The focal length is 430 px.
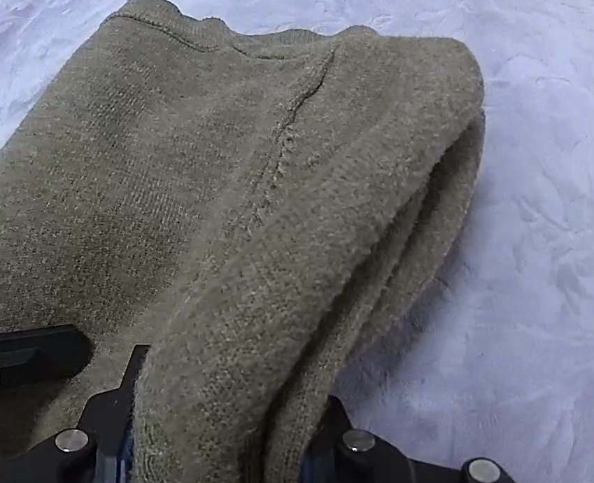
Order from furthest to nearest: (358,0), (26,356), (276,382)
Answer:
(358,0), (26,356), (276,382)

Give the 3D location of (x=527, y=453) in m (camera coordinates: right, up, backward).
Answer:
(0.092, -0.078, -0.133)

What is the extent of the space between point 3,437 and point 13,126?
274 mm

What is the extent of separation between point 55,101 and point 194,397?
148 mm

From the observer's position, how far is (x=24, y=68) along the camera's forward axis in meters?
0.333

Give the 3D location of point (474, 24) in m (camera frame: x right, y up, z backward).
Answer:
(0.114, 0.130, -0.224)

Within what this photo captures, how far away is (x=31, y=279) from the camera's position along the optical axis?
0.438 ft

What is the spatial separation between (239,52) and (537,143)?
0.494 ft

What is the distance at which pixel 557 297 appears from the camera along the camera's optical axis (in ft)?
0.515

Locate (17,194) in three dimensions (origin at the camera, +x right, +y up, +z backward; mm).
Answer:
(-107, 19, -140)

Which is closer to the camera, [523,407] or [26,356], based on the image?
[26,356]

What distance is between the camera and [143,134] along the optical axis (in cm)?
15.5

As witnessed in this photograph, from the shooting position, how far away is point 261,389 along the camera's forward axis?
0.283 feet

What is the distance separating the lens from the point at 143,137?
0.506 feet

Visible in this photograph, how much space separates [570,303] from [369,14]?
0.659 ft

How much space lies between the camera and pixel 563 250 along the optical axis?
0.539 feet

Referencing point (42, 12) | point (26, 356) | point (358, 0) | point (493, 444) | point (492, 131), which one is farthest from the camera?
point (42, 12)

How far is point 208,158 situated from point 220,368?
0.095m

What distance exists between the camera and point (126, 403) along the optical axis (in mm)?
87

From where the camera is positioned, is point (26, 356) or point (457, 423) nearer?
point (26, 356)

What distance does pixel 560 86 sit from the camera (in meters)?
0.196
